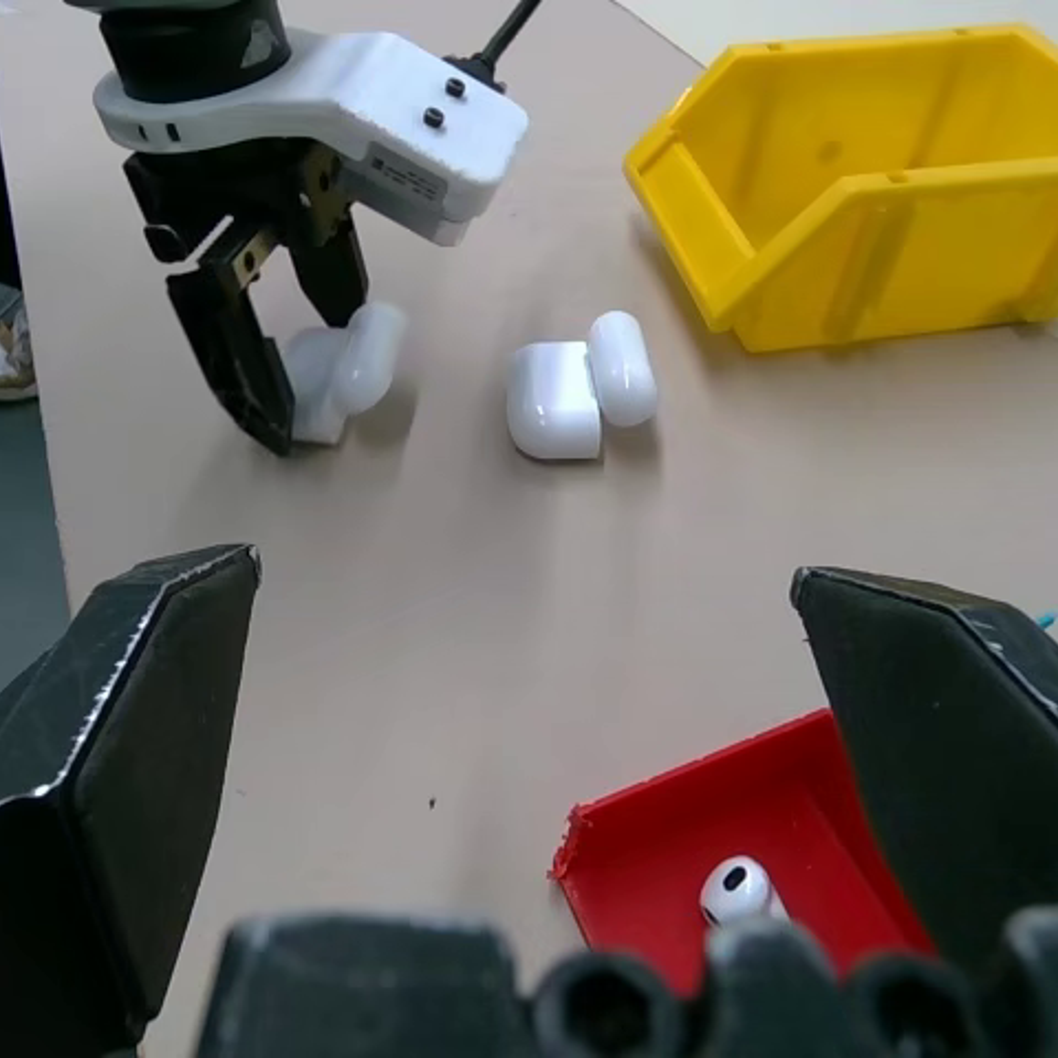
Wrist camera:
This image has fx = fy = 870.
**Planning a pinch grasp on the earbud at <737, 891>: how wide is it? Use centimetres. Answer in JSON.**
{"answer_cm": 1.6}

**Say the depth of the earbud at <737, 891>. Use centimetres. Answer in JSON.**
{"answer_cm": 19.3}

